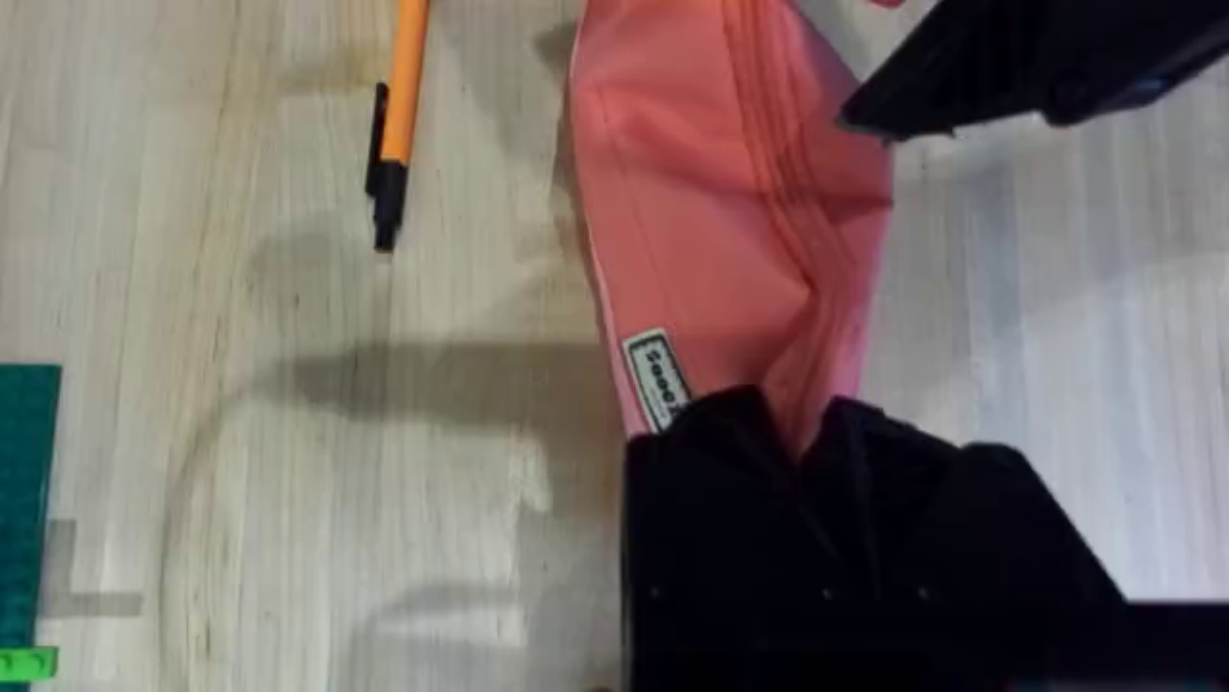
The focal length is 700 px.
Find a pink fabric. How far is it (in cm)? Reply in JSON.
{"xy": [736, 193], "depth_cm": 22.0}
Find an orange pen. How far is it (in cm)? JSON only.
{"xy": [390, 152], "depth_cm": 25.5}
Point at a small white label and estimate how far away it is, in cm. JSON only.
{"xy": [646, 348], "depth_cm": 22.5}
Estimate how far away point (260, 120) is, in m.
0.261
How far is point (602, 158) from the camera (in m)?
0.236
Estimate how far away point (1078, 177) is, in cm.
29.5
